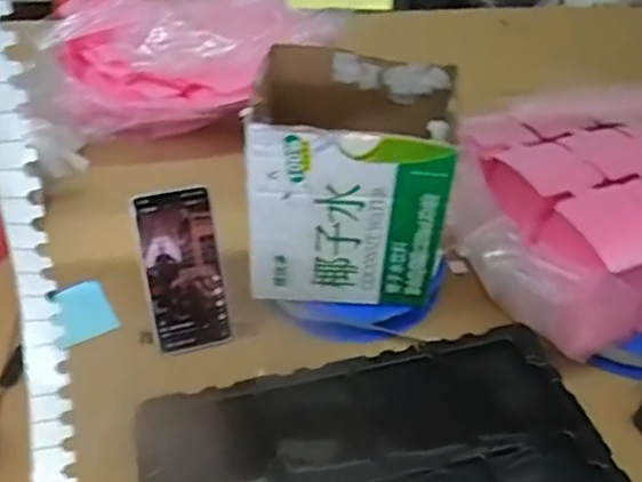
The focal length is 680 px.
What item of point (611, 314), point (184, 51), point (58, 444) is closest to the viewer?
point (58, 444)

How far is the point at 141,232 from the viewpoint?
652 millimetres

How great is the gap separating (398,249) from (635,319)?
0.253 m

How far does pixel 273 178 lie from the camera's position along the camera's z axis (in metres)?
0.597

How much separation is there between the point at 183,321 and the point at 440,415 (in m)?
0.270

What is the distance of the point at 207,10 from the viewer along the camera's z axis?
113.9 cm

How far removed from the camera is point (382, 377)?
1.990ft

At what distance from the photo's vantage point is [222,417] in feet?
1.856

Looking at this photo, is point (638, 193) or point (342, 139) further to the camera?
point (638, 193)

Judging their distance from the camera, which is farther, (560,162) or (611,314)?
(560,162)

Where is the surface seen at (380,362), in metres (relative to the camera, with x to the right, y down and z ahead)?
(0.054, 0.110, 0.617)

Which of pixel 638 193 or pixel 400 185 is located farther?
pixel 638 193

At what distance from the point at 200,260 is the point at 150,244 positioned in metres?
0.051

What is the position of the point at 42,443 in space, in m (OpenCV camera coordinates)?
(-0.214, 0.156, 0.524)

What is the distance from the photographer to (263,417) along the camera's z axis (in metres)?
0.579

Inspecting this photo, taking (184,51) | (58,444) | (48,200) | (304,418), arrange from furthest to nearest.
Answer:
(184,51)
(48,200)
(304,418)
(58,444)

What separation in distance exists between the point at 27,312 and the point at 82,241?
0.300m

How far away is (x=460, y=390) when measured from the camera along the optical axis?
60.8 cm

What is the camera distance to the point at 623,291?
635 millimetres

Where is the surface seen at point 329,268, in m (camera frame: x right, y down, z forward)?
(0.008, 0.027, 0.668)

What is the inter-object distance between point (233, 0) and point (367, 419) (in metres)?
0.813

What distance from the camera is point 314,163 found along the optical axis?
0.589 meters

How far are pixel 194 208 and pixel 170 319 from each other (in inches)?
4.53
